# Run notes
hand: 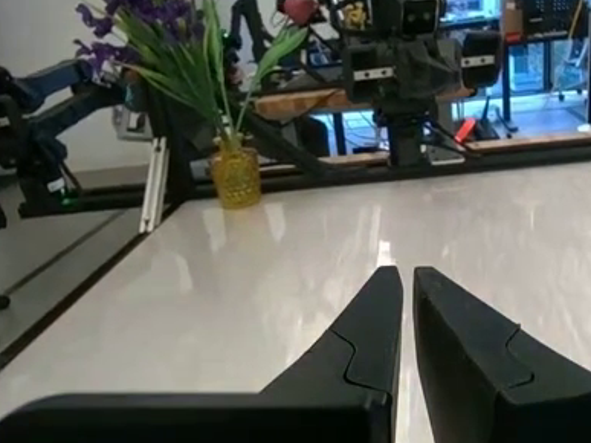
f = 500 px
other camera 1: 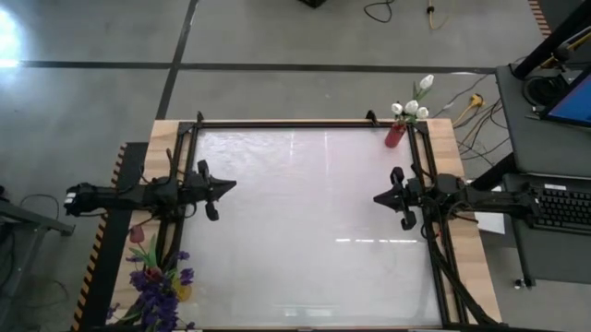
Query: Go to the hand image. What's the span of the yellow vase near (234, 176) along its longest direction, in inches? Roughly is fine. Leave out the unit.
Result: 4
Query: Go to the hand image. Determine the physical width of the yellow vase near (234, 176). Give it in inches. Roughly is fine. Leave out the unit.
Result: 3
